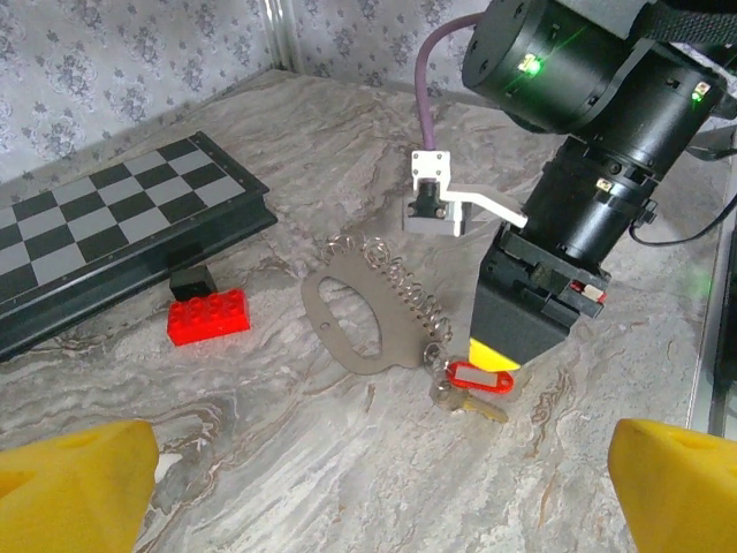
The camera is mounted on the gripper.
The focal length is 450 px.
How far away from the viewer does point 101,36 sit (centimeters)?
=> 59.1
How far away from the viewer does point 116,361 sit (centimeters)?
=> 37.0
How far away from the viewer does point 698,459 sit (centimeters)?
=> 7.1
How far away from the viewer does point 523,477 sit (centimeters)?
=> 28.1
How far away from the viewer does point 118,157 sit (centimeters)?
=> 62.7
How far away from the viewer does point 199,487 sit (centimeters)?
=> 29.2
